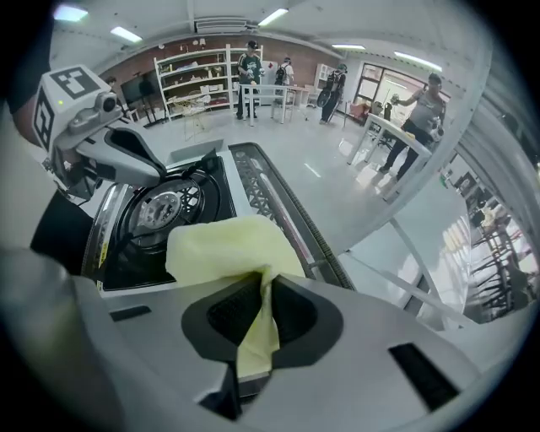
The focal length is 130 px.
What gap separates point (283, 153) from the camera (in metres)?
1.70

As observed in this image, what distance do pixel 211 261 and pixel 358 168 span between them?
7.187 ft

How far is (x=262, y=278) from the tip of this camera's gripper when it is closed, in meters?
0.01

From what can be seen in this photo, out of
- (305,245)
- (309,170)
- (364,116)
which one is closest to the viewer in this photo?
(305,245)

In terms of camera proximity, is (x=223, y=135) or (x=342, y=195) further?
(x=223, y=135)

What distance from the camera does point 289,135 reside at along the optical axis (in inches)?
82.26

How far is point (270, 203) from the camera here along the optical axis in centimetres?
30.2

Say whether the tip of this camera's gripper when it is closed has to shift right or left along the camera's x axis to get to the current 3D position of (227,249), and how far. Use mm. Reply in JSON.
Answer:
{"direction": "left", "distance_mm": 27}

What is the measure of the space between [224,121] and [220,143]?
2901 millimetres

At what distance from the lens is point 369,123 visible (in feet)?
3.74

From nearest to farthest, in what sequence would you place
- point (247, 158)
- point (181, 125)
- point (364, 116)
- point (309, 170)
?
point (247, 158) < point (309, 170) < point (181, 125) < point (364, 116)

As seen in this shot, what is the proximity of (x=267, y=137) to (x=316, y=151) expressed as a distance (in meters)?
0.87

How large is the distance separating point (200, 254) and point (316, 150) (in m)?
2.15

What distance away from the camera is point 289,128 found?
230.3cm

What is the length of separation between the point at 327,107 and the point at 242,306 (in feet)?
12.41

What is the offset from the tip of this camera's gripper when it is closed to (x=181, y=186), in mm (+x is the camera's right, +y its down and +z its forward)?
(-138, -95, 83)

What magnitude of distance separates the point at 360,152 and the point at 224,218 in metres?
2.80

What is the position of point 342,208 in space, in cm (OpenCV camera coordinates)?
(75.0, -2.1, 114.8)

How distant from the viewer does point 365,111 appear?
2.71m

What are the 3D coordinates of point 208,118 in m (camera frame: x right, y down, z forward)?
(-1.530, -2.420, 2.708)

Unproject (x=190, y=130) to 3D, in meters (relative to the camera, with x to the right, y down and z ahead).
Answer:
(-1.665, -1.744, 2.217)

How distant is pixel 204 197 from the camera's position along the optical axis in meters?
0.18

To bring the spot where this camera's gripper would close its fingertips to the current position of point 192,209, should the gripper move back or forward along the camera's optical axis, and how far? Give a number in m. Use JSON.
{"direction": "forward", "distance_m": 0.057}

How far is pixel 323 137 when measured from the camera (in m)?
2.18

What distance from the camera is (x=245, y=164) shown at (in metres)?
0.39

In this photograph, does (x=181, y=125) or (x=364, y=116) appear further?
(x=364, y=116)
